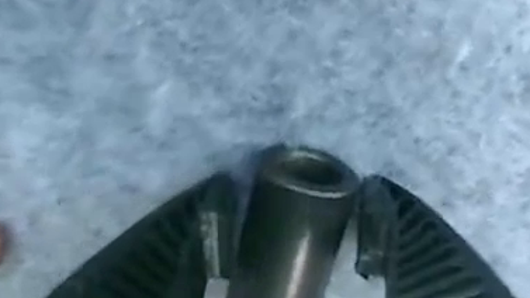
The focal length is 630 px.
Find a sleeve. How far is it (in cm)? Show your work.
Pixel: (283, 270)
Edges: (241, 239), (334, 262)
Apparent size = sqrt((334 - 241)**2 + (262 - 239)**2) = 96 px
True size ~ 1.7 cm
Depth = focal length * true size / apparent size = 630 * 1.7 / 96 = 11.2 cm
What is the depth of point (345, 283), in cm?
13.4
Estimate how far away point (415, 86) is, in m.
0.117
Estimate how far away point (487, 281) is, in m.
0.096
